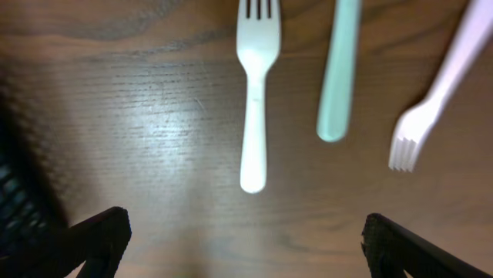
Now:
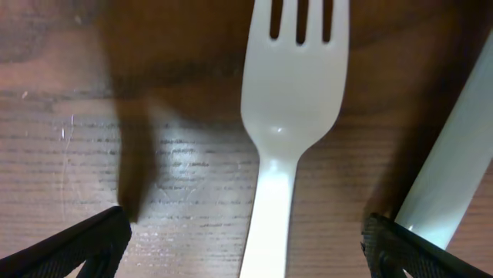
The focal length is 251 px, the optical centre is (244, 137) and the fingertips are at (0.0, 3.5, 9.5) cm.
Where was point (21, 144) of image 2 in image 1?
[127, 79]
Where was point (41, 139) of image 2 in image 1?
[137, 76]
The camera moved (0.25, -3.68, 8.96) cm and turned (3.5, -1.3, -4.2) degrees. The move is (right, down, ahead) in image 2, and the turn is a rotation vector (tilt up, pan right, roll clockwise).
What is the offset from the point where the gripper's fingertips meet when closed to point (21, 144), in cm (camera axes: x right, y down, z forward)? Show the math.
Same point in image 1: (127, 79)
Lens distortion: small
Without the rotation = (127, 79) rotated by (-3.5, 1.3, 4.2) degrees = (139, 87)
Shift in x = 139 − 21 = 118 px
Pixels from centre = 139 − 244 = -105 px
Depth = (focal length × move right − pixels from centre × move ahead) / shift = (251 × 0.25 − (-105) × 8.96) / 118 = (62.75 − (-940.8)) / 118 = 1003.55 / 118 = 8.5 cm
Right of the camera = (x − centre x) × depth / focal length = (21 − 244) × 8.5 / 251 = -7.6 cm
Down from the camera = (y − centre y) × depth / focal length = (144 − 137) × 8.5 / 251 = 0.2 cm
Offset = (right, down, depth) − fingertips = (-7.6, 0.2, 8.5) − (0.0, 3.5, 9.5) = (-7.6, -3.3, -1.0) cm
Between the fingers? no
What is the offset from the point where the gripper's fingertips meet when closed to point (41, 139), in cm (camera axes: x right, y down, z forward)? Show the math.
Same point in image 1: (137, 76)
Lens distortion: small
Without the rotation = (137, 76) rotated by (-3.5, 1.3, 4.2) degrees = (149, 85)
Shift in x = 149 − 41 = 108 px
Pixels from centre = 149 − 244 = -95 px
Depth = (focal length × move right − pixels from centre × move ahead) / shift = (251 × 0.25 − (-95) × 8.96) / 108 = (62.75 − (-851.2)) / 108 = 913.95 / 108 = 8.5 cm
Right of the camera = (x − centre x) × depth / focal length = (41 − 244) × 8.5 / 251 = -6.9 cm
Down from the camera = (y − centre y) × depth / focal length = (139 − 137) × 8.5 / 251 = 0.1 cm
Offset = (right, down, depth) − fingertips = (-6.9, 0.1, 8.5) − (0.0, 3.5, 9.5) = (-6.9, -3.4, -1.0) cm
Between the fingers? no
